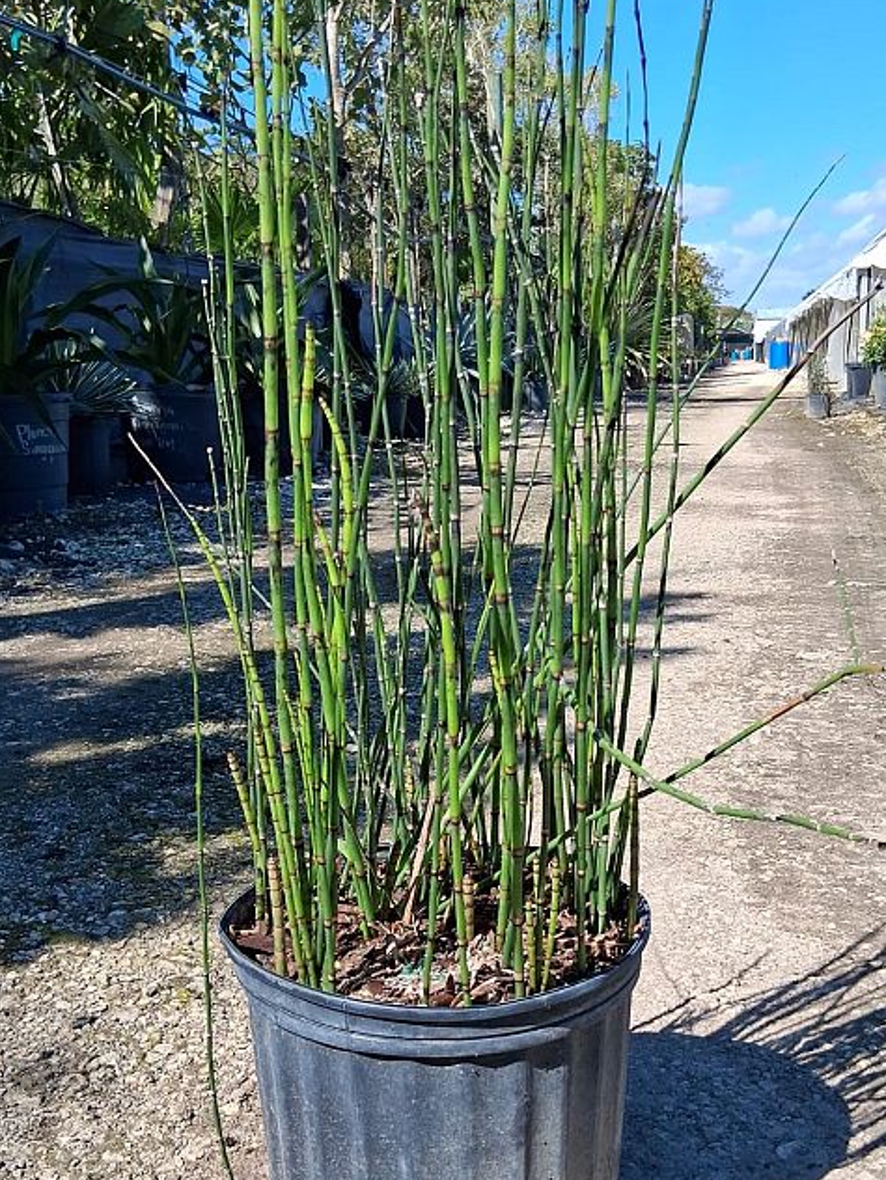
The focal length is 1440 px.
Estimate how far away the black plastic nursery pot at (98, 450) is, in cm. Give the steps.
Edge pixels: (95, 412), (95, 499)
Real size ≈ 35.8 cm
Size in pixels = 499 - 412 = 87 px
Depth = focal length × real size / size in pixels = 1440 × 35.8 / 87 = 592.6 cm
